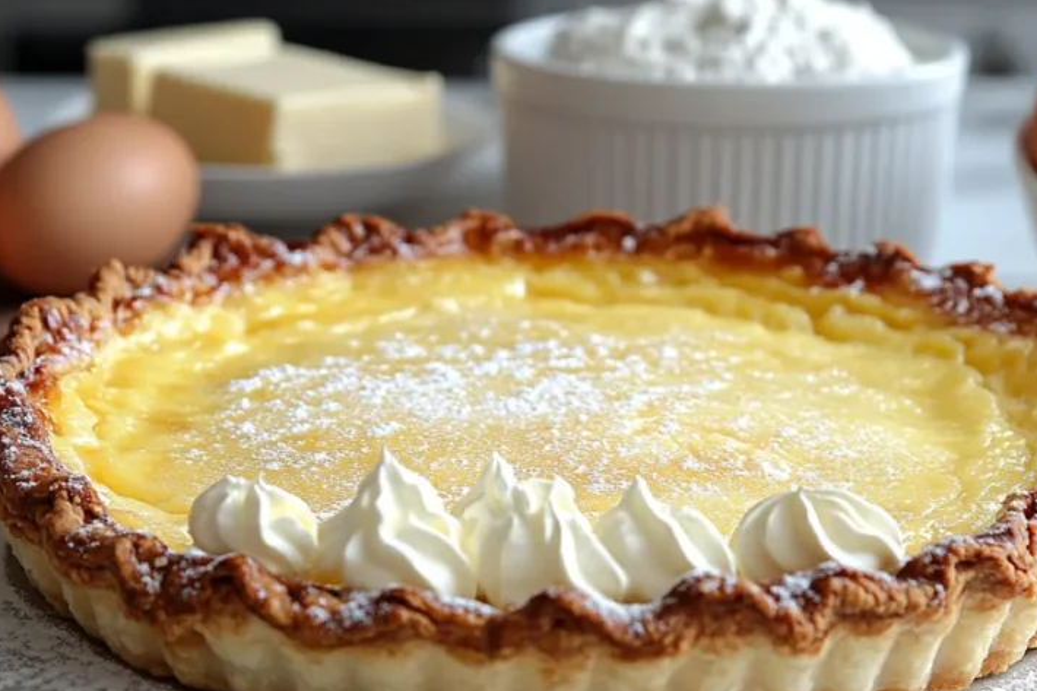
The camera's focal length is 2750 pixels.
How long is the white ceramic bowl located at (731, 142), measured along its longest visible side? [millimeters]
125
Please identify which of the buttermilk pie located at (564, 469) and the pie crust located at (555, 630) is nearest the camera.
pie crust
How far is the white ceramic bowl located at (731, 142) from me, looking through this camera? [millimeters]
762
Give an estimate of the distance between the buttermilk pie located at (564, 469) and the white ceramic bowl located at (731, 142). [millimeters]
227
